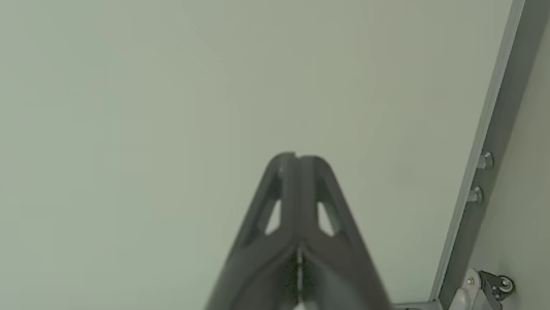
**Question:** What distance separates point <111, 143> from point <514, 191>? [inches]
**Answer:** Somewhere around 28.6in.

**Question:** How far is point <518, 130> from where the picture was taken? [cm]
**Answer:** Maybe 90.2cm.

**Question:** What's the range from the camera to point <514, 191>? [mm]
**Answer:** Close to 926mm.

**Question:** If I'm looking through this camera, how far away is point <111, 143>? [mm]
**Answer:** I'd say 864mm.

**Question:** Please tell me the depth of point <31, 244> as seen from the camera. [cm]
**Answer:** 97.5cm, roughly.

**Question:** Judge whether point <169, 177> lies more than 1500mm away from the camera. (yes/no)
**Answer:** no

